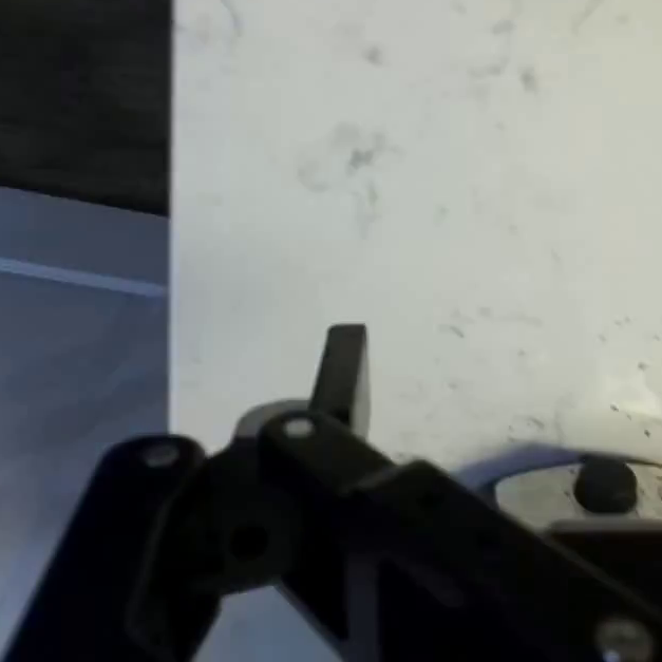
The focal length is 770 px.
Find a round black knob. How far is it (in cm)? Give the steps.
Position in the image: (604, 486)
Edge pixels: (574, 485), (637, 485)
Span in pixels = 637 - 574 = 63 px
Actual span: about 2.8 cm
Distance = focal length * actual span / span in pixels = 770 * 2.8 / 63 = 34.2 cm
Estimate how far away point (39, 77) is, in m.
1.212
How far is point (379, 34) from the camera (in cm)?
29.1
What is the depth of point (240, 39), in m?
0.290
